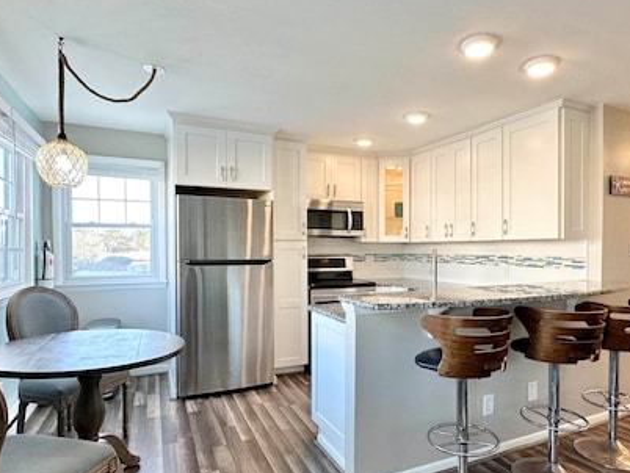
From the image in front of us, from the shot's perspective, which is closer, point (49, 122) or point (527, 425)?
point (527, 425)

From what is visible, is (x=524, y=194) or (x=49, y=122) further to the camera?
(x=49, y=122)

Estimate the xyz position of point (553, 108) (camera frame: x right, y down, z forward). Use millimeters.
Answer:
(1765, -933, 3067)

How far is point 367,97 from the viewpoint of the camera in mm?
3139

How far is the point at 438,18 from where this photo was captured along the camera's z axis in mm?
2003

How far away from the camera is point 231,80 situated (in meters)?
2.91

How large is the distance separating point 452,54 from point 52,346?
8.60 ft

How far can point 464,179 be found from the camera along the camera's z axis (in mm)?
4014

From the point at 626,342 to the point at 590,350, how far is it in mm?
521

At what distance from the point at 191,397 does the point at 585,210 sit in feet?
11.6

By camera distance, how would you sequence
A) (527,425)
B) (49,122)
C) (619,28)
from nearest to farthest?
(619,28)
(527,425)
(49,122)

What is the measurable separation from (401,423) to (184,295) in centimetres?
218

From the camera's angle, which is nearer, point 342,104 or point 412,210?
point 342,104

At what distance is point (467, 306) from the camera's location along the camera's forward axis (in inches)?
89.7

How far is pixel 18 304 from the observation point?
9.23ft

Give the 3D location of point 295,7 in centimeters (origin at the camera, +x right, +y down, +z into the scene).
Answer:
(-8, -102, 199)

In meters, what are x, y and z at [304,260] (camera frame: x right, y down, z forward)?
(-0.08, 0.26, 4.38)

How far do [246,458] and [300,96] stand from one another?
243 cm

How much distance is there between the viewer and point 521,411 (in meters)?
2.58

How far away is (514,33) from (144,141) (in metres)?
3.49

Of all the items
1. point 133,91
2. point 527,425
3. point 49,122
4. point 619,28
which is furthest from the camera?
point 49,122

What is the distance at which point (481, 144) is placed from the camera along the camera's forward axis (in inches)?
150

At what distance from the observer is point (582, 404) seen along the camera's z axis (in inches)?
115
